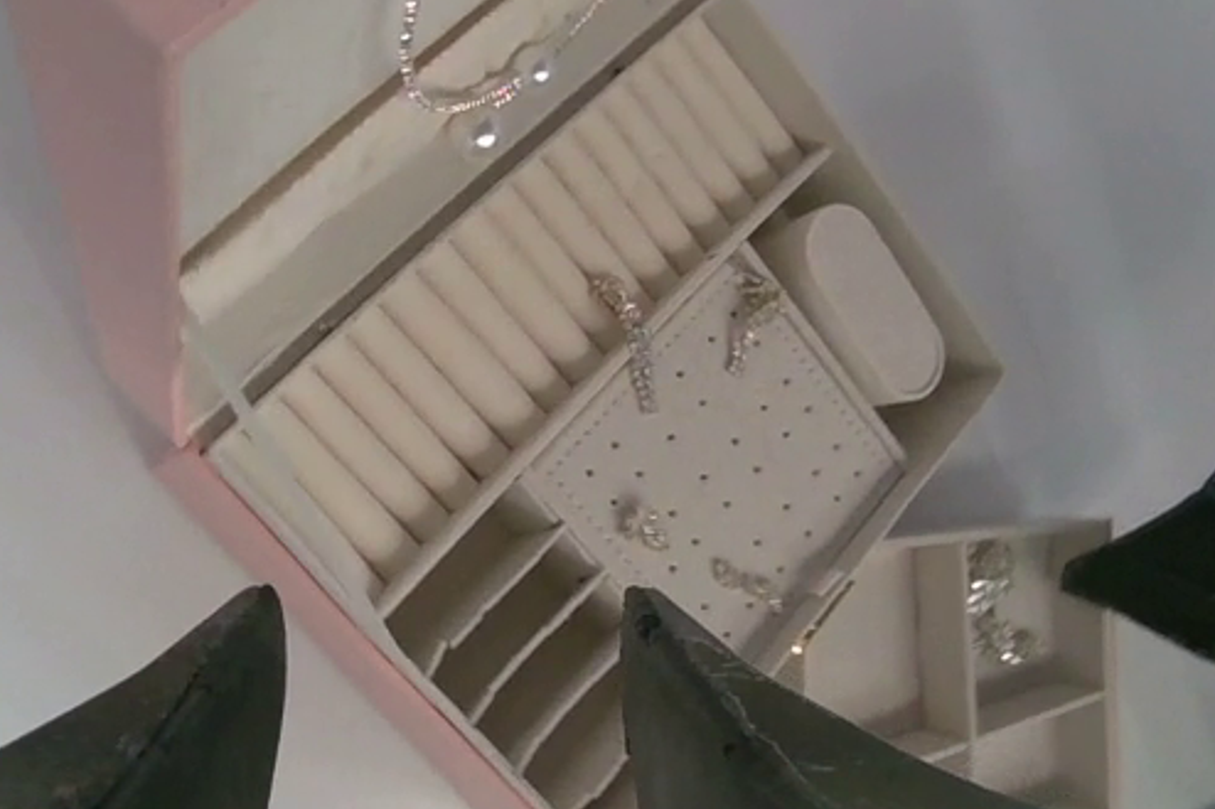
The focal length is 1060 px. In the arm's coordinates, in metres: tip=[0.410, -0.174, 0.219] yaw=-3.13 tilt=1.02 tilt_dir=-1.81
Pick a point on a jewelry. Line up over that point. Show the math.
Jewelry: pixel (611, 291)
Where the gripper would land: (216, 594)
Gap right in the picture ≈ 0.104 m
Gap up in the picture ≈ 0.092 m
Picture right, in the arm's axes = (cos(yaw), sin(yaw)) = (cos(-3.13), sin(-3.13)) = (-1.000, -0.012)
Picture up, in the arm's axes = (-sin(yaw), cos(yaw)) = (0.012, -1.000)
Move = gap right × picture right + gap up × picture up = 0.104 × (-1.000, -0.012) + 0.092 × (0.012, -1.000) = (-0.103, -0.093) m
Goal = tip + move = (0.410, -0.174) + (-0.103, -0.093) = (0.307, -0.267) m
Length of the move = √((-0.103)² + (-0.093)²) = 0.139 m
Lined up to begin with (within 0.02 m)? 0.139 ≥ 0.02, so no
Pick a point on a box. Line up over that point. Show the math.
Box: pixel (365, 340)
Where the gripper would land: (216, 594)
Gap right in the picture ≈ 0.027 m
Gap up in the picture ≈ 0.070 m
Picture right, in the arm's axes = (cos(yaw), sin(yaw)) = (cos(-3.13), sin(-3.13)) = (-1.000, -0.012)
Picture up, in the arm's axes = (-sin(yaw), cos(yaw)) = (0.012, -1.000)
Move = gap right × picture right + gap up × picture up = 0.027 × (-1.000, -0.012) + 0.070 × (0.012, -1.000) = (-0.026, -0.070) m
Goal = tip + move = (0.410, -0.174) + (-0.026, -0.070) = (0.384, -0.244) m
Length of the move = √((-0.026)² + (-0.070)²) = 0.075 m
Lined up to begin with (within 0.02 m)? 0.075 ≥ 0.02, so no
